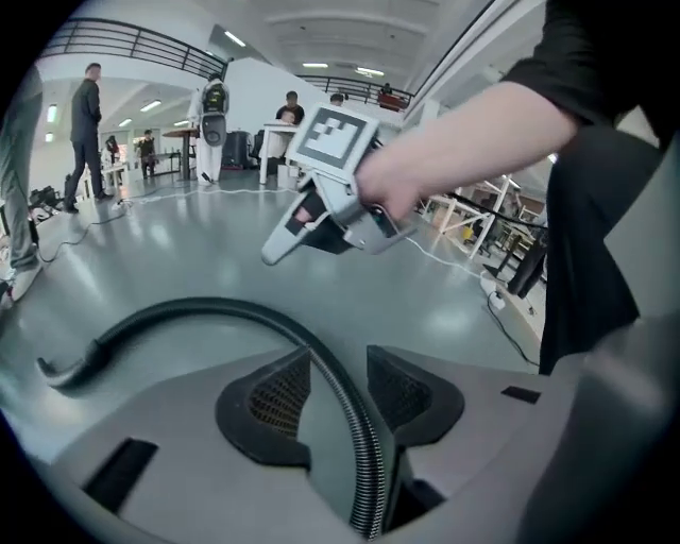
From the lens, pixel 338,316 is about 39 cm away.
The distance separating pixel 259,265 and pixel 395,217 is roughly 45 cm.
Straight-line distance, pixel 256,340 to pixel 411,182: 37 cm.
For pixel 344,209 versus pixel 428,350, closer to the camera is pixel 344,209.
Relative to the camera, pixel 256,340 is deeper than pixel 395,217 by 11 cm.
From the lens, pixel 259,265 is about 49 cm away.
